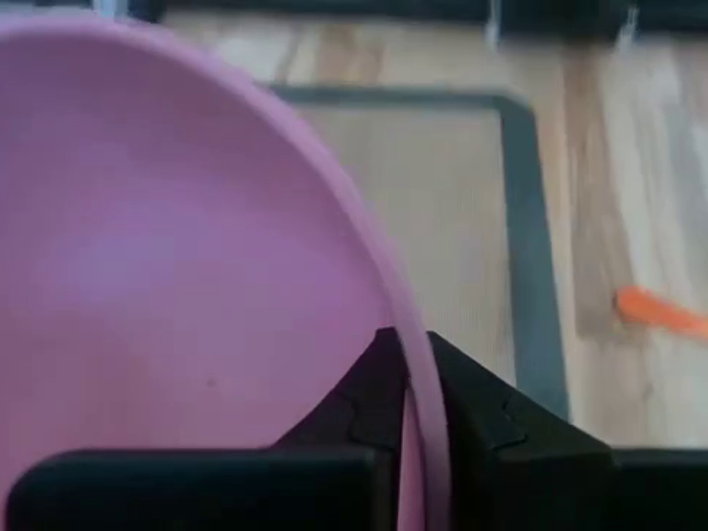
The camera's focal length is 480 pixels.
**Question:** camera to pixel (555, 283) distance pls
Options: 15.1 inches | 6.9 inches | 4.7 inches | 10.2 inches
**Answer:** 10.2 inches

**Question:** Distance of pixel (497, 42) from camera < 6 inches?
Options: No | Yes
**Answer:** No

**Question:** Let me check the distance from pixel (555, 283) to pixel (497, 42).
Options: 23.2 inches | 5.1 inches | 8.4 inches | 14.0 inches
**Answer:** 8.4 inches

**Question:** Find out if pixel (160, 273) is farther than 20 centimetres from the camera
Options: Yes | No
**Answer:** No

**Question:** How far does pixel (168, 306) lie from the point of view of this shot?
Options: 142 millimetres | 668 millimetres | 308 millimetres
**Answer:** 142 millimetres

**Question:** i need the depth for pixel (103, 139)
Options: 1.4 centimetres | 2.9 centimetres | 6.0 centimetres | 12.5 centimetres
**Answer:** 12.5 centimetres

